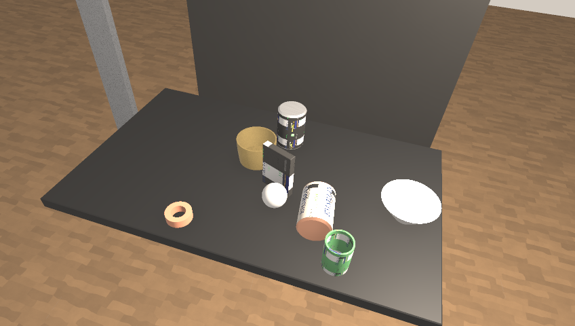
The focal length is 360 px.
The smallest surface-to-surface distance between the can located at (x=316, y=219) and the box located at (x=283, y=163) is 31 millimetres.
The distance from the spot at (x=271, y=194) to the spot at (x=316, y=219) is 125 millimetres.
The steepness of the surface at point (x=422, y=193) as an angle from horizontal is 54°.
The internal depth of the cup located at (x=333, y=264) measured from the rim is 71 millimetres.
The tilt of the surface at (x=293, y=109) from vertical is 90°.
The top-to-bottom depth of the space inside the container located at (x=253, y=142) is 58 millimetres.
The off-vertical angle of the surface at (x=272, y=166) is 0°.
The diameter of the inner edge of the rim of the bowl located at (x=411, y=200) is 124 millimetres.
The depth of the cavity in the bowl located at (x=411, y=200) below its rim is 51 millimetres.
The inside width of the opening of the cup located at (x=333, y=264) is 50 millimetres.
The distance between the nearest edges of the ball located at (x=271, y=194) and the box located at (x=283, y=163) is 6 millimetres.
